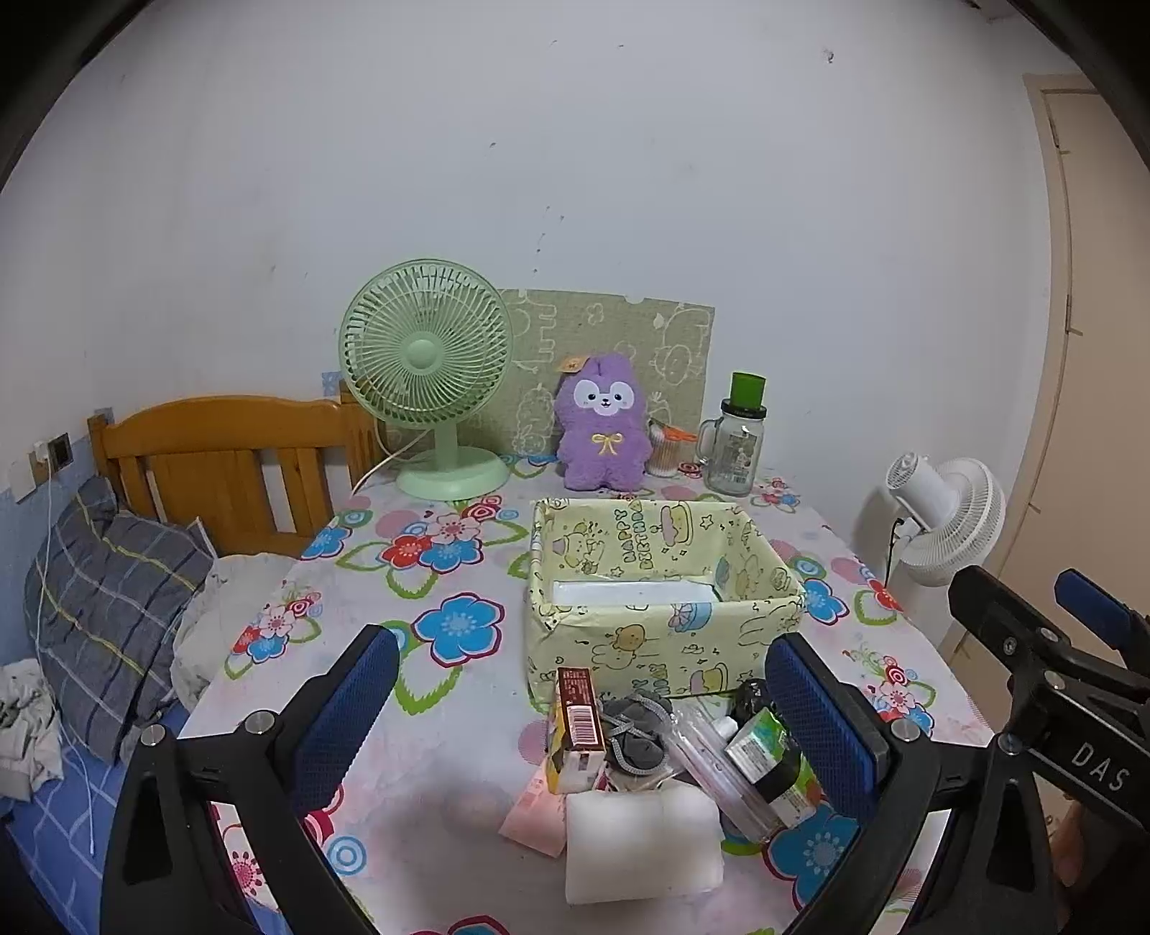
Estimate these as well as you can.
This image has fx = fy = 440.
If I'm looking through this camera, how far away is the brown carton? (Unit: m) Tell me briefly.
Roughly 0.225 m.
For the purple plush toy and the green desk fan, which is farther from the camera? Tell me briefly.
The purple plush toy lies farther out.
Tell me the distance between the camera and the white sponge block. (Unit: m) Tell me briefly.
Roughly 0.189 m.
Guess how far the green lid is from the lens. (Unit: m) Tell me briefly.
0.602 m or so.
What is the distance between the yellow patterned box near (661, 582) and the wooden headboard near (215, 453), measured point to point? (Unit: m) Tell me briefly.
roughly 0.889 m
